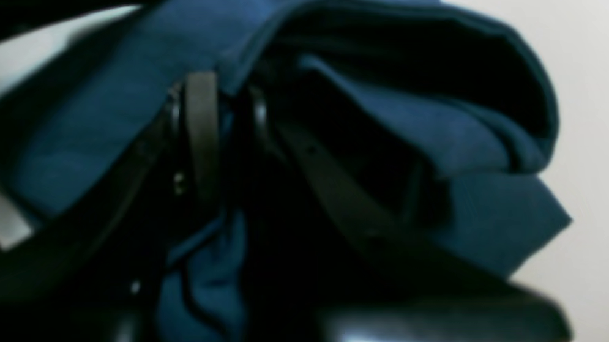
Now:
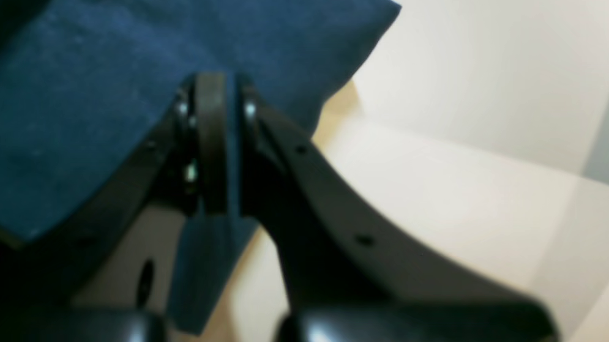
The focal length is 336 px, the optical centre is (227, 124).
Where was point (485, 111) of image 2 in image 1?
[585, 303]
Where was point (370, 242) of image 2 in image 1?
on the gripper
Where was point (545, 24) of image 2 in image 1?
out of view
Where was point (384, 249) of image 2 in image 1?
on the gripper
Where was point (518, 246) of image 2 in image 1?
out of view
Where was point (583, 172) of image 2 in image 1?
out of view
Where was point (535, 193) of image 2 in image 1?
out of view
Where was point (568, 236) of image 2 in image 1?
out of view
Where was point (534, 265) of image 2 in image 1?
out of view
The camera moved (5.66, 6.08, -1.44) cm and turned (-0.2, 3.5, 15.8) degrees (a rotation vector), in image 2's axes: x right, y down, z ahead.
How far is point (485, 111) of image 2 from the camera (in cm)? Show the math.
Same point in image 1: (585, 303)
Lens distortion: too large to triangulate
Depth ≈ 24.8 cm
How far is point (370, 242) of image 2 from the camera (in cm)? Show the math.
Same point in image 1: it moves with the camera, so can't triangulate
Depth ≈ 5.6 cm
